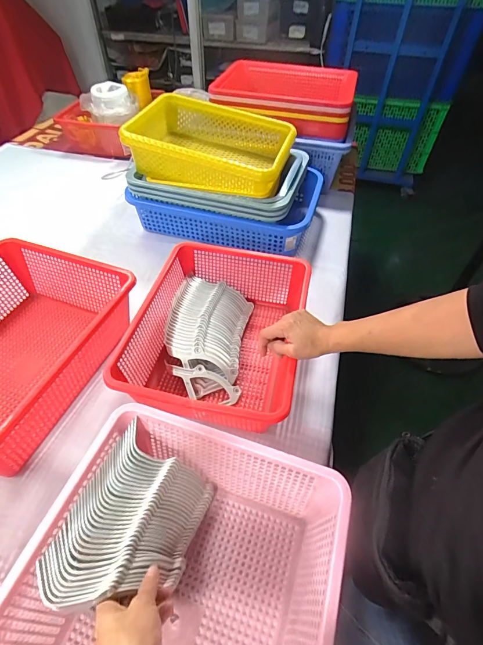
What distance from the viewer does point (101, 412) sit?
609 mm

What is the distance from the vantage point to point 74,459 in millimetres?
541

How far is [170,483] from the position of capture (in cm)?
45.6

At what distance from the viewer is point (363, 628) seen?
1.586ft

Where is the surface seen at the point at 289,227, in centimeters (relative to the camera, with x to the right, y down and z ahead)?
(10.6, -20.8, 77.1)

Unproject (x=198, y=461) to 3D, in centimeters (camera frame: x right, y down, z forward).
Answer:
(-6.1, 19.5, 49.2)

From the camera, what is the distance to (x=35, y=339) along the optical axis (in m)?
0.697

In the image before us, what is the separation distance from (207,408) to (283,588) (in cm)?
24.0

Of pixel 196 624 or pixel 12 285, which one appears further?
pixel 12 285

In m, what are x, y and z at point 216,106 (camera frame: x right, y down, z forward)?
(-0.065, -0.554, 0.904)

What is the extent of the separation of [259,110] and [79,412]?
0.820 metres

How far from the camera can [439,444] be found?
0.395m

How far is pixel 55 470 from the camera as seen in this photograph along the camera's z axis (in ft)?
1.749

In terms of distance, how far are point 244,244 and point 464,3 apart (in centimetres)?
183.6

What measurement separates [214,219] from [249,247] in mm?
108

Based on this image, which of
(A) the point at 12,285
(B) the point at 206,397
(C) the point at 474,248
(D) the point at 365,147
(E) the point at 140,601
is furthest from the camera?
(D) the point at 365,147

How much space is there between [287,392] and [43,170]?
1196mm

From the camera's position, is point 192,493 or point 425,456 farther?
point 192,493

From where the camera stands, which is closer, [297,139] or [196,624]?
[196,624]

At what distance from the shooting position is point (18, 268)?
2.362 feet

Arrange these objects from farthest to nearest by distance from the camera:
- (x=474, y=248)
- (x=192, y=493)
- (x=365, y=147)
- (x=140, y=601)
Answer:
(x=365, y=147) → (x=474, y=248) → (x=192, y=493) → (x=140, y=601)

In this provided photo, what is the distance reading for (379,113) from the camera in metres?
2.085

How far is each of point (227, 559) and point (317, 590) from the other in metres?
0.141
